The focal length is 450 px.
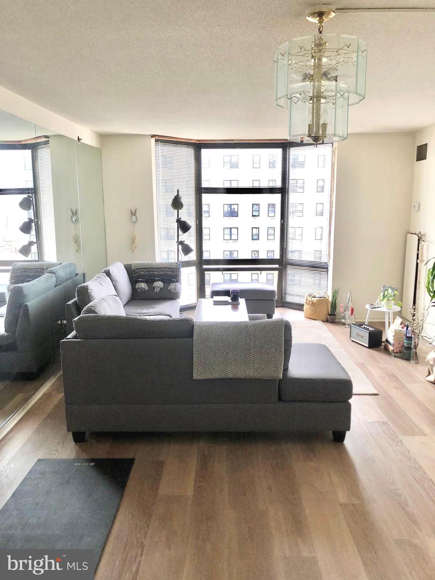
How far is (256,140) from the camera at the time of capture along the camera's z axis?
6.45 m

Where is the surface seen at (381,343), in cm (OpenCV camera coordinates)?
(188, 61, 516)

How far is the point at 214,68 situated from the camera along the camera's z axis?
2.97m

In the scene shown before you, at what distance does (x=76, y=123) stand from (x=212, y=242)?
259cm

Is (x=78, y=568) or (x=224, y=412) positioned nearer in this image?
(x=78, y=568)

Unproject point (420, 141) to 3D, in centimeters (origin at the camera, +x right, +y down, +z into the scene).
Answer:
(255, -187, 566)

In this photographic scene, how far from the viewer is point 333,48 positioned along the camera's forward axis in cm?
214

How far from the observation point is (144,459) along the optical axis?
9.37 feet

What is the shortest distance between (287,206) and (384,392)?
350cm

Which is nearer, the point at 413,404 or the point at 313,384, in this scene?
the point at 313,384

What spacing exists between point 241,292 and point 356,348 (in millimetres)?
1672

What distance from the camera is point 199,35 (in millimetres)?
2381

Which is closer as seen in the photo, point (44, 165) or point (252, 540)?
point (252, 540)

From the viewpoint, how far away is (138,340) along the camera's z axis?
2926 millimetres

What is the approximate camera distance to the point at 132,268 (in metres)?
5.72

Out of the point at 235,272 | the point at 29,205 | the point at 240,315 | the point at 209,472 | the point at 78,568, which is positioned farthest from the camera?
the point at 235,272

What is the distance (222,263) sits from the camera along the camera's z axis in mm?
6852

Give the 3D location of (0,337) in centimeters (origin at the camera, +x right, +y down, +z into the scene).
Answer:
(-166, 36, 345)

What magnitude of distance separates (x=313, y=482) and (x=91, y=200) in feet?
14.2

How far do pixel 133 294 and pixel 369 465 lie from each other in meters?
3.60

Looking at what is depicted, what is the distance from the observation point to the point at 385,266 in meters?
6.18

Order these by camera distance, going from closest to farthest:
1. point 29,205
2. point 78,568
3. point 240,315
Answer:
point 78,568 < point 29,205 < point 240,315

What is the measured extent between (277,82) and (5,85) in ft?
7.40
